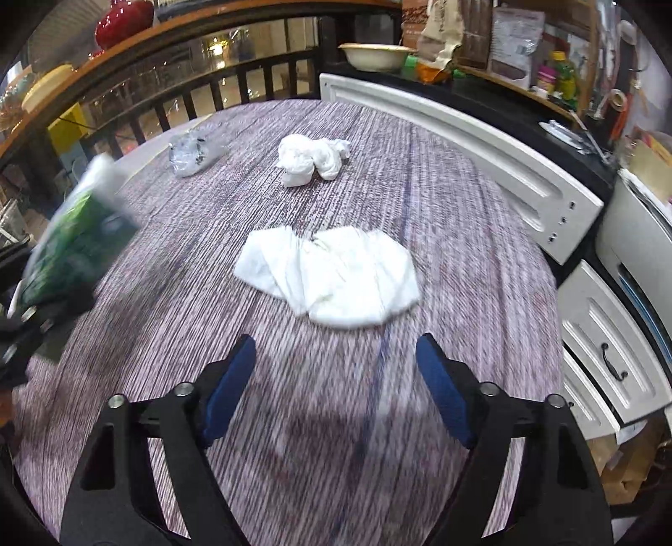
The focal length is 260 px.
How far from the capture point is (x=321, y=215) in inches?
8.05

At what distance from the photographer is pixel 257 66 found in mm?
918

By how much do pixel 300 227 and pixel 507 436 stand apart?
7.27 inches

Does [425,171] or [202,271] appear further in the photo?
[425,171]

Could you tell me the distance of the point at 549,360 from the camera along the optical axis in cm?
11.8

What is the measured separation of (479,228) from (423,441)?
0.166 metres

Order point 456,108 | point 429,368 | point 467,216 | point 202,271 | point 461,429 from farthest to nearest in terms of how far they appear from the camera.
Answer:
point 456,108 > point 467,216 > point 202,271 > point 429,368 > point 461,429

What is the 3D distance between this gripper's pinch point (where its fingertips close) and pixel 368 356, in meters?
0.019

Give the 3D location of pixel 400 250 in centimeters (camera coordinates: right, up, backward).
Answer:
(3.6, 1.2, -14.3)

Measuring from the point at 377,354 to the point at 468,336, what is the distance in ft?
0.186

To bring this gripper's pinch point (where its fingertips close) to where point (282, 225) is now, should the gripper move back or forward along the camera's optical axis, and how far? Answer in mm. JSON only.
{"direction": "forward", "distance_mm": 70}

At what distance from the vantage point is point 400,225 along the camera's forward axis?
0.635ft

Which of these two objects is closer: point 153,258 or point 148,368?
point 148,368

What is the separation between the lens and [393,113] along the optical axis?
49.5cm

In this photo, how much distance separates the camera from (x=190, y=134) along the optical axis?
0.248 metres

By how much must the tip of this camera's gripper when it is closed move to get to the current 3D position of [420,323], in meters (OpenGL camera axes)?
(0.047, 0.006, -0.015)

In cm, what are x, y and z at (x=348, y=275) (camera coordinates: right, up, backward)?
(0.6, -0.2, -13.6)

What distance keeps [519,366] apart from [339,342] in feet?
0.369

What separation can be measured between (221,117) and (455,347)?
0.535m

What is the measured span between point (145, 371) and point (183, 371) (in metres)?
0.034

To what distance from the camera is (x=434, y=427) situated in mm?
108

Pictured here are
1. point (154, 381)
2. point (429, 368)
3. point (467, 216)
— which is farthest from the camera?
point (467, 216)

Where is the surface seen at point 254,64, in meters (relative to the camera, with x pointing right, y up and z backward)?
(-0.403, 1.000, -0.902)

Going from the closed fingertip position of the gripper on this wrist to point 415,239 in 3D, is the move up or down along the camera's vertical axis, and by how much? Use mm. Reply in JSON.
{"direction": "up", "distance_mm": 61}

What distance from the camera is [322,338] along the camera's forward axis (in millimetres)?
142

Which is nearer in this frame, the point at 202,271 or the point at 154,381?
the point at 154,381

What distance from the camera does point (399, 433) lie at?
10.8 centimetres
